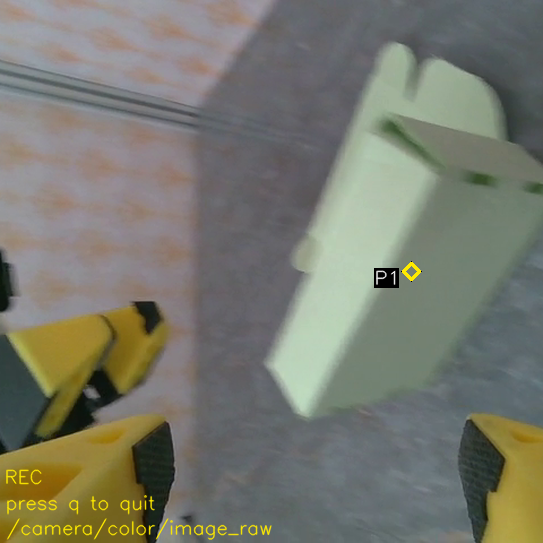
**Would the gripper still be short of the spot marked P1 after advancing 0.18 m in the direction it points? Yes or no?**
No

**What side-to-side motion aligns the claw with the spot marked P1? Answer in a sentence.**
Lining my fingers up with the spot marked P1 takes a sideways move of 0.042 m right.

